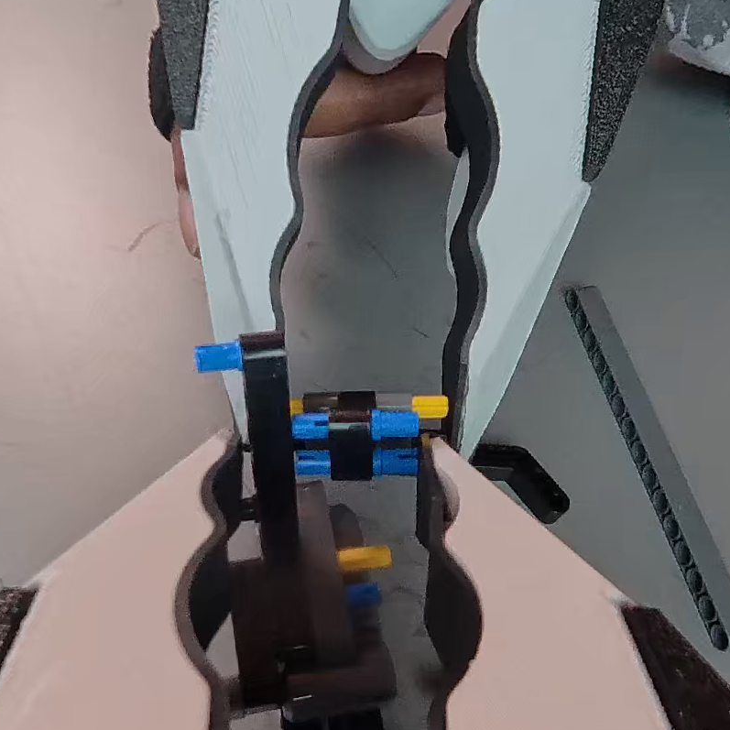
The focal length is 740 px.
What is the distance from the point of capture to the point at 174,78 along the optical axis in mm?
155

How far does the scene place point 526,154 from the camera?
0.163 m

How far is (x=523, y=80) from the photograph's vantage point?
163 mm

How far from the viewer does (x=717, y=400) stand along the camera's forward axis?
0.239 m

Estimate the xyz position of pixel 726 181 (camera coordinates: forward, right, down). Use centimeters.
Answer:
(29.7, 13.0, -6.0)

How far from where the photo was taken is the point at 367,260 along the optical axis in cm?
25.4

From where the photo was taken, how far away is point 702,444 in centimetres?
22.9

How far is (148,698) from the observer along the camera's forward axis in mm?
72

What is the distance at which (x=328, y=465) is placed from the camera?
0.466ft

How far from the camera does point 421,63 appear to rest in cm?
22.4
